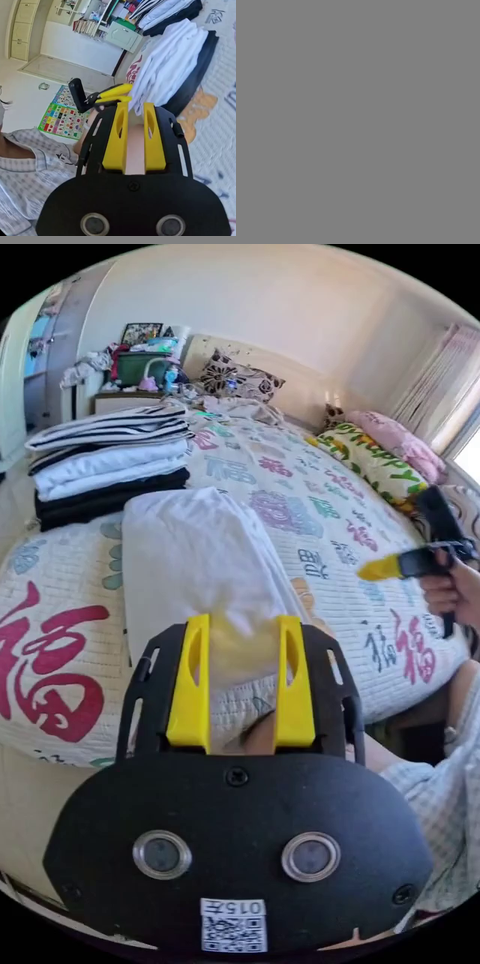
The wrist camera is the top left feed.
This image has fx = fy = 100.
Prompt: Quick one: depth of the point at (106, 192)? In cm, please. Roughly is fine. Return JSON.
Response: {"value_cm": 5}

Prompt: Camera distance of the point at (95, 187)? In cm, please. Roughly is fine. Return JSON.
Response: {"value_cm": 5}

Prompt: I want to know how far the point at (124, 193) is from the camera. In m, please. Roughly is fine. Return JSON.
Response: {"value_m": 0.05}

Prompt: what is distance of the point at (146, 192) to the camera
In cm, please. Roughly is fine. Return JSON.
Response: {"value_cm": 4}

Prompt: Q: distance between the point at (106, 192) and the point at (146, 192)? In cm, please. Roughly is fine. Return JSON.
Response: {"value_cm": 2}

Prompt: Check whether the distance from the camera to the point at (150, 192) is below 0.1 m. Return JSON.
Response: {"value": true}

